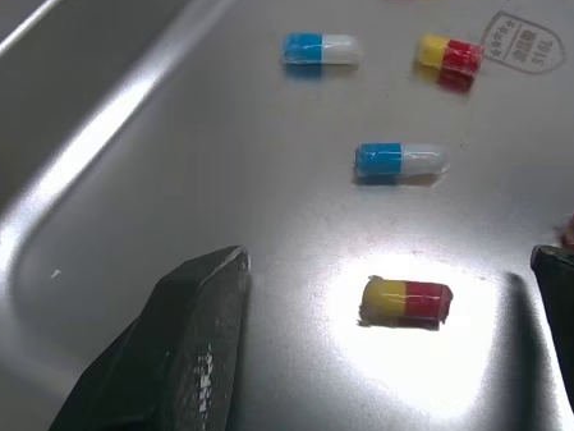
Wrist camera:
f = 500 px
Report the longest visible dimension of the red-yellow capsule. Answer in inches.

0.7 inches.

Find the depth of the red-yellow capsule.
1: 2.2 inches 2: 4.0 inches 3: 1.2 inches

2

